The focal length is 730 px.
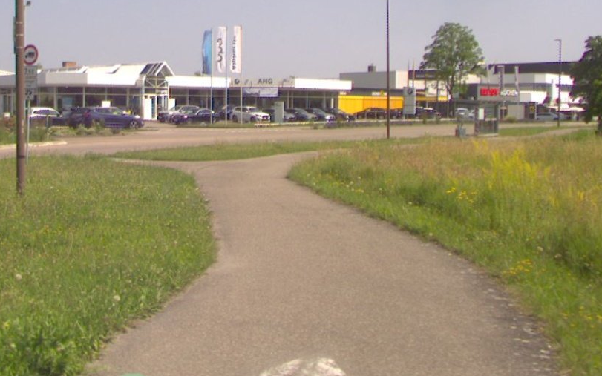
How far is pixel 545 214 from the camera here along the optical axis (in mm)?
10336

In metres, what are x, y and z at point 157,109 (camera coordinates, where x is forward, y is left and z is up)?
(75.33, 14.91, 7.82)

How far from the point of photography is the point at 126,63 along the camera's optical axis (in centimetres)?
7543

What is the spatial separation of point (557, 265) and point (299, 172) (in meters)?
11.0

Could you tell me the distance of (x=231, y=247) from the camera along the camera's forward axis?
8.78 meters

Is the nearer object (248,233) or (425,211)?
(248,233)

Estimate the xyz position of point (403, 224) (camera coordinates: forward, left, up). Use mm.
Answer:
(10737, -1356, -471)

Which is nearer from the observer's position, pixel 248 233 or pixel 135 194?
pixel 248 233

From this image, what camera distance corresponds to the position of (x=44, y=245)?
7597mm

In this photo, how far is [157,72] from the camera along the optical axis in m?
71.1

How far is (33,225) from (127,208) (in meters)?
2.08

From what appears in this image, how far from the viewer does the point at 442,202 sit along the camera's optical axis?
450 inches

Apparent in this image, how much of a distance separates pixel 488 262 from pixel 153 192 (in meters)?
6.61

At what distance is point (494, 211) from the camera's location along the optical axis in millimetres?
10659

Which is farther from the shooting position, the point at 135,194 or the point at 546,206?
the point at 135,194

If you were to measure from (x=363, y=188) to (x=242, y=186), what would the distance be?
283 cm

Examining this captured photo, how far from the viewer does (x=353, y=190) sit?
13959 millimetres

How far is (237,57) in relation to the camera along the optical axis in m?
59.3

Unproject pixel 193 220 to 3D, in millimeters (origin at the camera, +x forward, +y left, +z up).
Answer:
(9758, 1438, -432)

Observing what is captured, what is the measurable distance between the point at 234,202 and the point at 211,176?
5177 millimetres

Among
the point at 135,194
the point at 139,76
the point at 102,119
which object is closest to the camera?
the point at 135,194

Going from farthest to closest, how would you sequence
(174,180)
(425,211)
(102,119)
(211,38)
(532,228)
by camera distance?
(211,38), (102,119), (174,180), (425,211), (532,228)

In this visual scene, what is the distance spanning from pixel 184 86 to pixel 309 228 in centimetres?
6946
